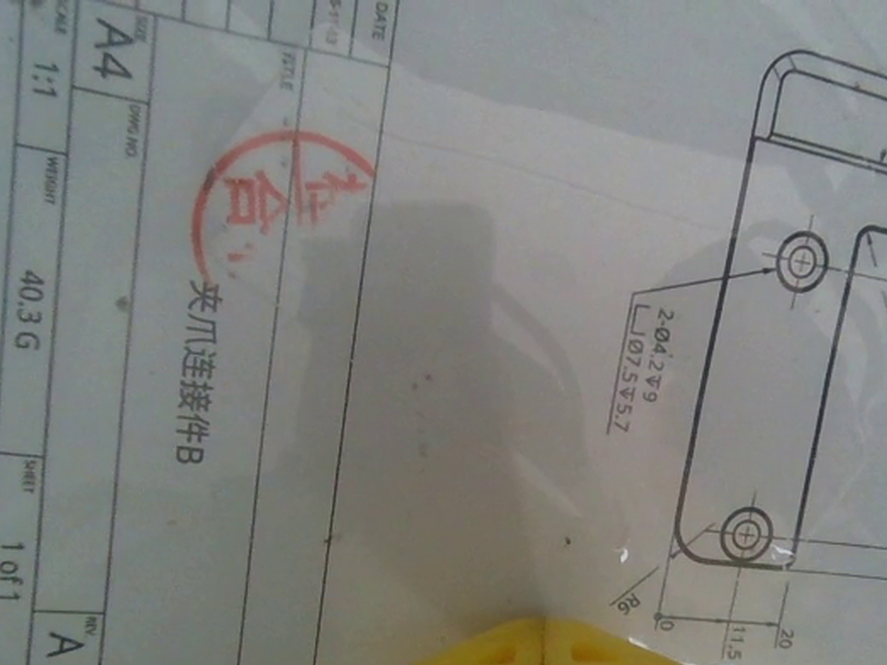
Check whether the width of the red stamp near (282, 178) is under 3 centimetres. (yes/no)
yes
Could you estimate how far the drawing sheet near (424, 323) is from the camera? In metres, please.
Somewhere near 0.089 metres.
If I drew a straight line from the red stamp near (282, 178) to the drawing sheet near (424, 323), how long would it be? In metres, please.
About 0.025 metres apart.
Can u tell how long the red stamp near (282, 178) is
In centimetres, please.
I'd guess 2.2 centimetres.
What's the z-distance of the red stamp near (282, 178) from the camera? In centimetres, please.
The depth is 8.3 centimetres.
